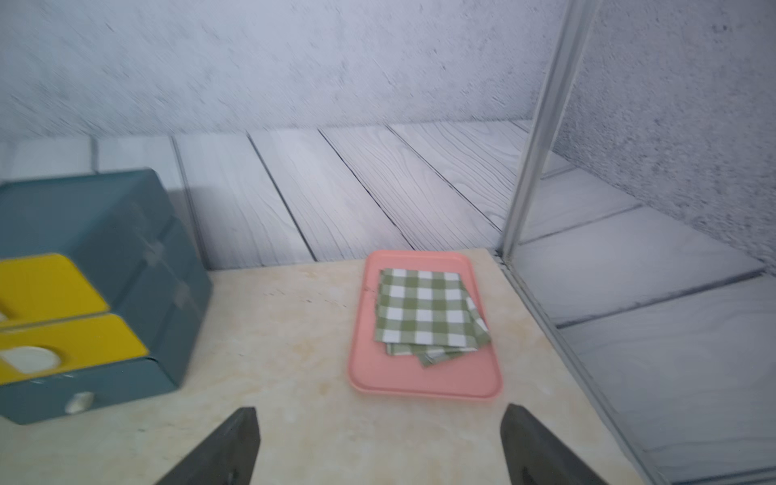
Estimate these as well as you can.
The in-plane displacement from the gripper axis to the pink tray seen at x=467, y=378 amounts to 11.3 centimetres right and 21.5 centimetres down.
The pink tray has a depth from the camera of 37.1 centimetres.
